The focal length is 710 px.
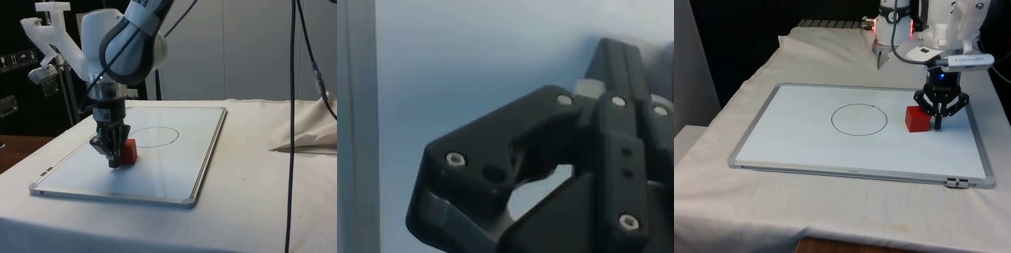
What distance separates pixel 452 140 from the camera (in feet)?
0.560

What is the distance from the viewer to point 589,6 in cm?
26.4

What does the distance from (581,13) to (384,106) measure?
9.0cm

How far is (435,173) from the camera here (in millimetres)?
162

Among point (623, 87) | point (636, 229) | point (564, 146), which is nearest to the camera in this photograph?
point (636, 229)

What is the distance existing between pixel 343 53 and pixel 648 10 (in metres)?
0.119

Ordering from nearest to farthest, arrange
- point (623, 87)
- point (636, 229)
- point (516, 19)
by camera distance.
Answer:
point (636, 229) → point (623, 87) → point (516, 19)

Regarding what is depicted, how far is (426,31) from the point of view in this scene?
10.84 inches

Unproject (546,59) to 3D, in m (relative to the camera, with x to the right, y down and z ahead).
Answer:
(0.016, -0.026, 0.278)

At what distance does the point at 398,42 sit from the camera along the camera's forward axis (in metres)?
0.279

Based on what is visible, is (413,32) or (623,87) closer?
(623,87)

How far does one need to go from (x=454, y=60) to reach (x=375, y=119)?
46 millimetres

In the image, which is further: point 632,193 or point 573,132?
point 573,132

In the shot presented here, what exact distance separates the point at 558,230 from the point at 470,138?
0.120 feet

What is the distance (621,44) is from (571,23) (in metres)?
0.021

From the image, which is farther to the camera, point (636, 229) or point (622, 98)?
point (622, 98)

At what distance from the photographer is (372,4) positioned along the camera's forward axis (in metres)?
0.272

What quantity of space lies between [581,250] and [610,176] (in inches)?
0.94

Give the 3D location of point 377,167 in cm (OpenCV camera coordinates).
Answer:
(-5.7, 1.8, 31.4)

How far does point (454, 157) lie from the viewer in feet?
0.546

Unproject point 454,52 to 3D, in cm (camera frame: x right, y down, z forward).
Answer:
(-2.0, -2.9, 27.9)

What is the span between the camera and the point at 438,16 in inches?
10.69

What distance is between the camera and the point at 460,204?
163 millimetres
